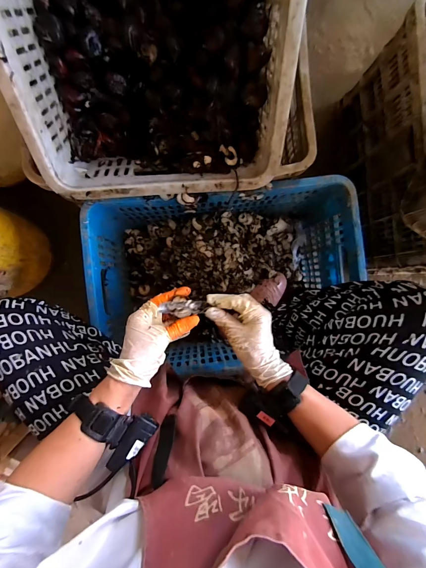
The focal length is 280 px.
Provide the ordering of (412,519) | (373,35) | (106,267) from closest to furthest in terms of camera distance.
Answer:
(412,519)
(106,267)
(373,35)

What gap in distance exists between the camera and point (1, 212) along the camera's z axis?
22.65 inches

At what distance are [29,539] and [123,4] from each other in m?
0.674

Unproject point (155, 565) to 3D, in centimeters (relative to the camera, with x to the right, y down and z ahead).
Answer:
(-4.3, 21.0, 20.6)

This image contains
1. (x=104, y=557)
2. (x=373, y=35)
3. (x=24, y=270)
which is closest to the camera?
(x=104, y=557)

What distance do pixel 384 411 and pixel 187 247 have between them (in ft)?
1.510

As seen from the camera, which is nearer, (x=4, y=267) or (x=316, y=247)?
(x=4, y=267)

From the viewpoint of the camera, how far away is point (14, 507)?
0.272 m

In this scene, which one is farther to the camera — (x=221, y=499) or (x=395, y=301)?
(x=395, y=301)

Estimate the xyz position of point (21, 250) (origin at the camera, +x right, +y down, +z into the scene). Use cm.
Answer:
(-42.5, -7.5, 61.2)

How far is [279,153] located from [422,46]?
0.381m

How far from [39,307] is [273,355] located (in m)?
0.378

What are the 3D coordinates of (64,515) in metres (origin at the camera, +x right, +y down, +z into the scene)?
(-0.164, 0.255, 0.305)

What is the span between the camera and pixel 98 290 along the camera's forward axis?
0.503 meters

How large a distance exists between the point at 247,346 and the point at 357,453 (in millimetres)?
172

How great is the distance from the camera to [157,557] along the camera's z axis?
21.1 cm

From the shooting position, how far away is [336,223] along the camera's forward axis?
579mm

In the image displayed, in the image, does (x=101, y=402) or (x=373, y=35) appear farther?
(x=373, y=35)

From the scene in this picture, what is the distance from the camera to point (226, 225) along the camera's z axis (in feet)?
2.116

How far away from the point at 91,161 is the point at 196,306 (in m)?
0.333

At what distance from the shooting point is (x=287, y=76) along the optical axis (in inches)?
13.82

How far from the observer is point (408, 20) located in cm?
53.3

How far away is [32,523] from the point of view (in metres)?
0.277
